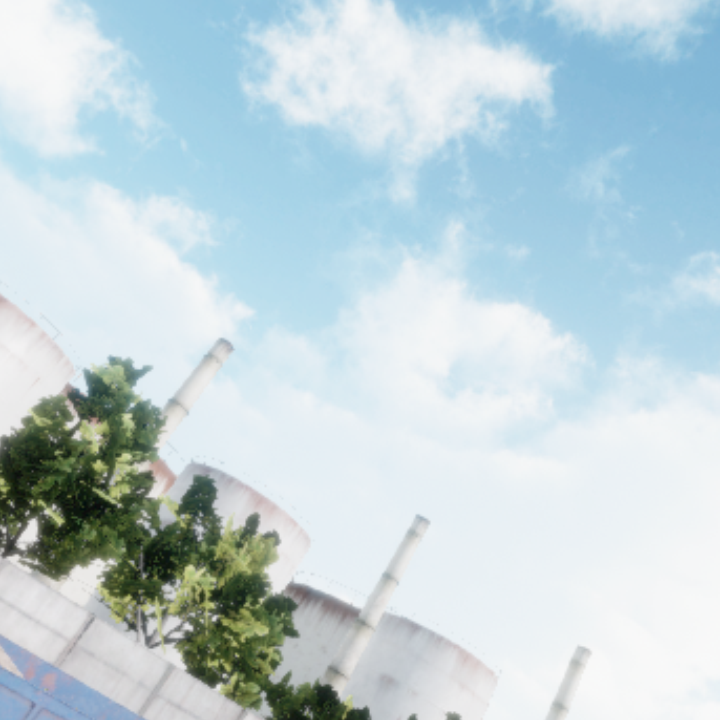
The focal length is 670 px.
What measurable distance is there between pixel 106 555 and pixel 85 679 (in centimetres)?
511

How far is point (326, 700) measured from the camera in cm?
2629

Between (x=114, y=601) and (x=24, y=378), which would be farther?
(x=24, y=378)

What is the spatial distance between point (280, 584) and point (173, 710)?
118 ft

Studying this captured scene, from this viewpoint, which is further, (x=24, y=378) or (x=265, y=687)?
(x=24, y=378)

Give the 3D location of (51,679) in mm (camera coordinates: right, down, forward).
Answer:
(-7707, 8003, 15671)

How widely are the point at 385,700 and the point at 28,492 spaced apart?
47694 mm

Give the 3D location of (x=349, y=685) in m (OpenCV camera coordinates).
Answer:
(-1.06, 31.35, 60.84)

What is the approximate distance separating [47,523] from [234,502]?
30.9 m

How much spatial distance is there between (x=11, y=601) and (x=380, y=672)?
48.5 m

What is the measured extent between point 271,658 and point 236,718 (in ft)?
28.6

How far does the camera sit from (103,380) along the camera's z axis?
2348cm

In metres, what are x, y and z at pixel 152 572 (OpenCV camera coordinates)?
(-8.12, 8.36, 25.08)

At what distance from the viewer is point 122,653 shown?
18.9 m

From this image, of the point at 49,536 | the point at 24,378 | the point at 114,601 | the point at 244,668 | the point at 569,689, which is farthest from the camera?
the point at 569,689

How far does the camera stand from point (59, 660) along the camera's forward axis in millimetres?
18143

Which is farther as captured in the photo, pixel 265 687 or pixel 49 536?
pixel 265 687

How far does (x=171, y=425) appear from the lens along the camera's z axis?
166ft

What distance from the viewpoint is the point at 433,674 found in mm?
58332

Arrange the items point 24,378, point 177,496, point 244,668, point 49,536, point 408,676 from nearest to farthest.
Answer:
point 49,536
point 244,668
point 24,378
point 177,496
point 408,676

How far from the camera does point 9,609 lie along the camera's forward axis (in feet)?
58.7

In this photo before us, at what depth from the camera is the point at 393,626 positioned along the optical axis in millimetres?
62432

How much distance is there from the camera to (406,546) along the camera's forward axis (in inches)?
2402
